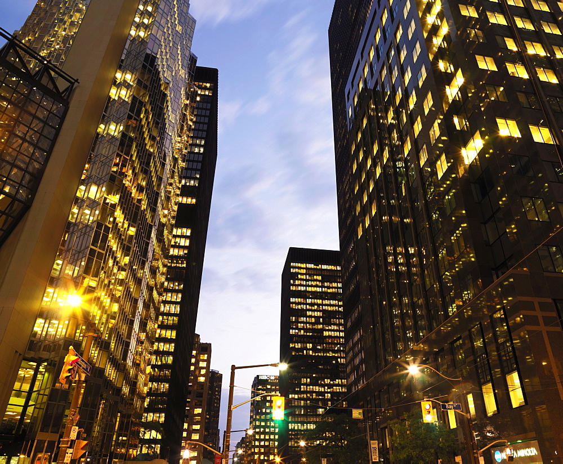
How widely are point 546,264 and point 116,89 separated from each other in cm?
7113

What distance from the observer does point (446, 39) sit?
192ft

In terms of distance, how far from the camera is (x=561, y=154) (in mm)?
43438

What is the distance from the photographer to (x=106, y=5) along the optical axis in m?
66.0

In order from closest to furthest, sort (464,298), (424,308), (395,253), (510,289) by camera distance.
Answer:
(510,289)
(464,298)
(424,308)
(395,253)

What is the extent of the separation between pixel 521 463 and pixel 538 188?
82.2 ft

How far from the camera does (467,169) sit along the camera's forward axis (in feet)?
163

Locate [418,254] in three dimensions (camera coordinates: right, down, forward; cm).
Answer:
(1948, 325, 5944)

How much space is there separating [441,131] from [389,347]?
34.9m

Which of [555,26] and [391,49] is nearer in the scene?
[555,26]

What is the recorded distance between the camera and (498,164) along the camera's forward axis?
44.5 m

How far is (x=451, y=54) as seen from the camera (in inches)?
2223

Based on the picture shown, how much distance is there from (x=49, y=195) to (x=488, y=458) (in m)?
51.2

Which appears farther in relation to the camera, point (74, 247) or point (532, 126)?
point (74, 247)

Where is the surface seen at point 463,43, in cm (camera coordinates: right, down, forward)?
(2349, -2437, 5391)

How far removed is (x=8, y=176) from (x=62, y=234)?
9.65m

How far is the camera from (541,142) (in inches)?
1730

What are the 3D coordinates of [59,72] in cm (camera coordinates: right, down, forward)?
(-2777, -1993, 5222)

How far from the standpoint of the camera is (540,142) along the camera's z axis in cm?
4403

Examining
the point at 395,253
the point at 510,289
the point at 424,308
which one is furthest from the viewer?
the point at 395,253

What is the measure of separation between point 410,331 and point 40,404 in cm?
4905

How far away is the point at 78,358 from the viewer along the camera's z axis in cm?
1767

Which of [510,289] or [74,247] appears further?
[74,247]
